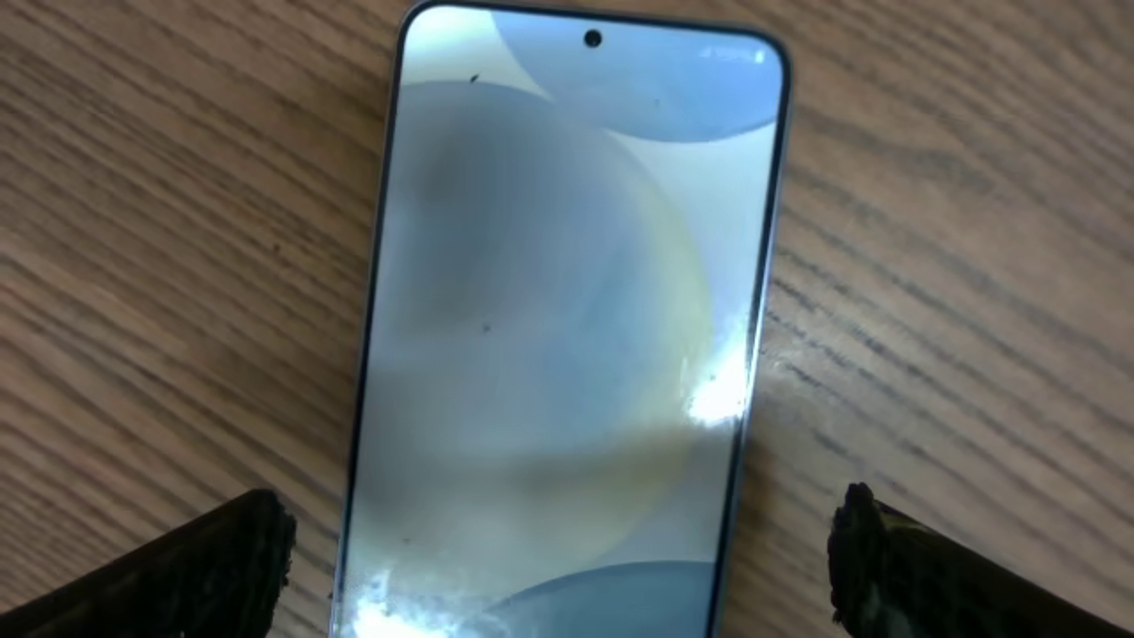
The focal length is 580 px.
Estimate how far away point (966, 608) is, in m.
0.07
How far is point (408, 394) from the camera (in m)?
0.11
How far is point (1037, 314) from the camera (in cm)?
11.6
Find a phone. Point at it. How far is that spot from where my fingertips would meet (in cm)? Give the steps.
Where the fingertips would meet: pixel (562, 523), depth ≈ 9.5 cm
Phone: pixel (589, 124), depth ≈ 10.8 cm
Forward = object depth − fingertip depth = 10.8 − 9.5 = 1.3 cm
Right of the fingertips ≈ 0.5 cm
Down from the fingertips ≈ -7.0 cm
Distance = √(forward² + right² + down²) = √(1.3² + 0.5² + (-7.0)²) = 7.1 cm
